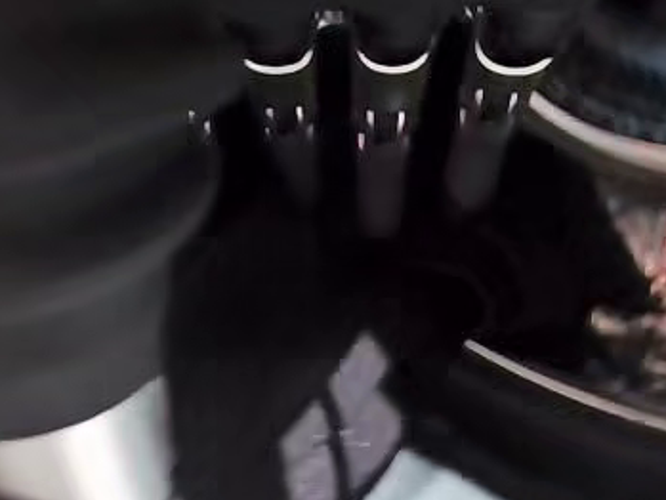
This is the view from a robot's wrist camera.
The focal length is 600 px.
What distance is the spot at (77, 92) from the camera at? 5.4 centimetres
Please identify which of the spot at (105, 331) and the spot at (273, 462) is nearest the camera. the spot at (105, 331)
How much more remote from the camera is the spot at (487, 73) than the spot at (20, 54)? 5.5 centimetres
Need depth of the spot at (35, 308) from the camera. 6.4 centimetres
